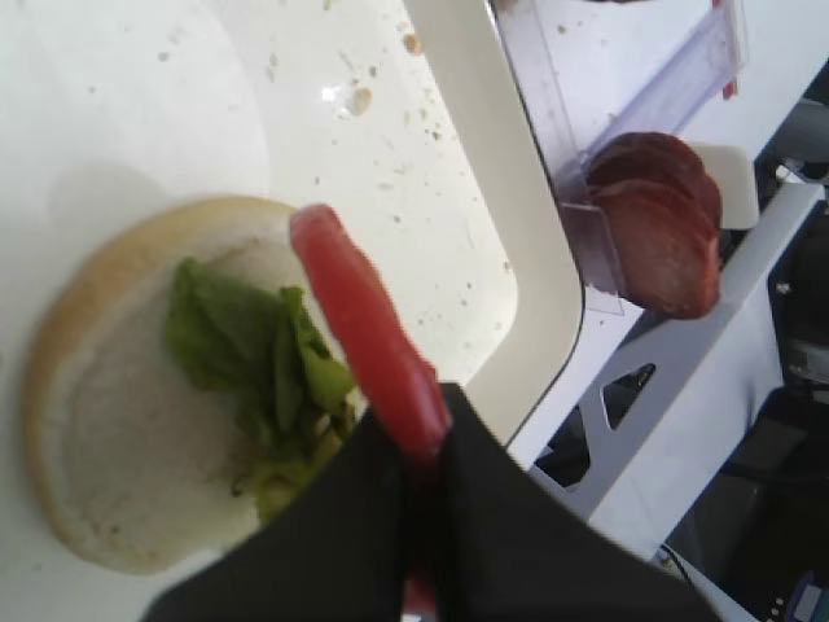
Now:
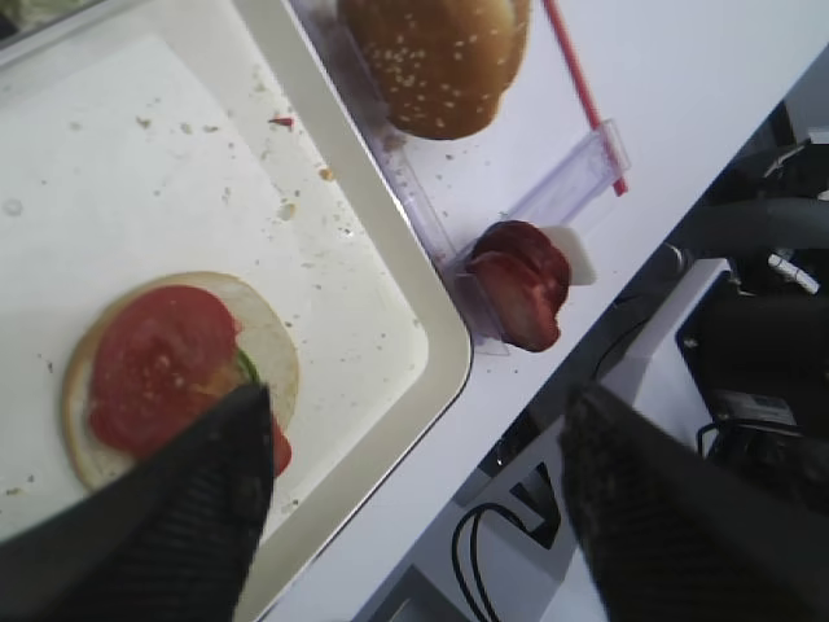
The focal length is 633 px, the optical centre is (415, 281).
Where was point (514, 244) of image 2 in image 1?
[669, 170]
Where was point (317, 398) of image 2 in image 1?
hidden
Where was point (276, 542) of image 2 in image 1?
hidden
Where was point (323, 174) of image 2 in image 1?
[408, 42]
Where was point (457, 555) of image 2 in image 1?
hidden
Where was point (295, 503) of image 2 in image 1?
hidden
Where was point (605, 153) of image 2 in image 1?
[726, 42]
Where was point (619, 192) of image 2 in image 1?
[727, 95]
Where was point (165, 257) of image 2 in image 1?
[177, 170]
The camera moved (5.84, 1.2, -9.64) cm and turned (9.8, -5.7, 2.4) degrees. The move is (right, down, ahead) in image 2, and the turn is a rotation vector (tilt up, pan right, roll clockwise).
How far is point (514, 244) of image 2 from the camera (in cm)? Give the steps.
Match in image 1: (669, 170)
Lens distortion: small
Corrected for the turn = (669, 170) rotated by (-9.8, 5.7, -2.4) degrees = (738, 265)
Shift in x = 738 − 514 = 224 px
Pixels from centre = 738 − 415 = 323 px
Depth = (focal length × move right − pixels from centre × move ahead) / shift = (633 × 5.84 − 323 × (-9.64)) / 224 = (3696.72 − (-3113.72)) / 224 = 6810.44 / 224 = 30.4 cm
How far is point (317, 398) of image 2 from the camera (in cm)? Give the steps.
Match in image 1: hidden, so can't triangulate
Depth ≈ 29.7 cm
